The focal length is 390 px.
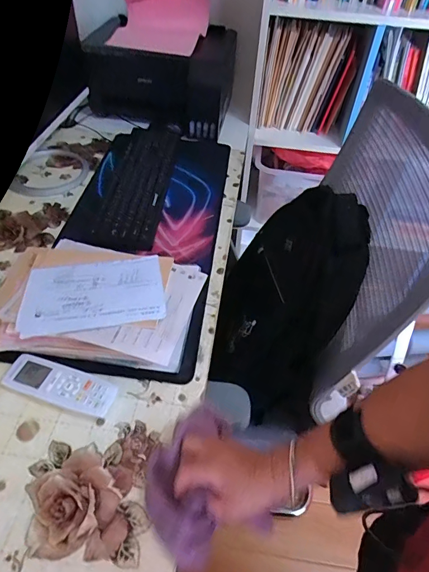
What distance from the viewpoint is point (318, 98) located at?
43.12 inches

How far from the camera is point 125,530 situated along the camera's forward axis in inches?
17.16

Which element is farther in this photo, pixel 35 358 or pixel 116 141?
pixel 116 141

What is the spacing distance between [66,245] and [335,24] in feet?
2.654

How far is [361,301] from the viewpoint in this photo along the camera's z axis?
630 millimetres

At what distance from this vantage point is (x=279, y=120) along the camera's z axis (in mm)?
1146

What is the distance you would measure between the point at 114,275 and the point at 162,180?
13.12 inches

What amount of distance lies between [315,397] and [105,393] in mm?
374

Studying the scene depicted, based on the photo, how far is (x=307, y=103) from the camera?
43.68 inches

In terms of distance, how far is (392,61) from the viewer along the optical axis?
3.375 feet

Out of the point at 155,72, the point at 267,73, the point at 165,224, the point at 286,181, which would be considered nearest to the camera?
the point at 165,224

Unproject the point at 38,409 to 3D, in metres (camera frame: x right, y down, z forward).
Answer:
(-0.236, 0.165, 0.525)

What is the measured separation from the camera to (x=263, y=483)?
0.427m

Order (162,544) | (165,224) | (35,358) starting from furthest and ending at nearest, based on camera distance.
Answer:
1. (165,224)
2. (35,358)
3. (162,544)

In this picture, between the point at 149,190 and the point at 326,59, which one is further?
the point at 326,59

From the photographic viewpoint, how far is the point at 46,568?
410 mm

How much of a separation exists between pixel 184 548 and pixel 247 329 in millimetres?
437

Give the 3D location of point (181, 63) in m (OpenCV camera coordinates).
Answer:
(-0.076, -0.518, 0.912)

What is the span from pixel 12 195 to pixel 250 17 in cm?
70.2

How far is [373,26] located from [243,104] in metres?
0.367

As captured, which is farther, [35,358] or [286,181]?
[286,181]

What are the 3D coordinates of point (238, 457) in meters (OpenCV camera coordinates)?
(0.028, 0.195, 0.445)

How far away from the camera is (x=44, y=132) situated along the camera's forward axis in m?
1.035
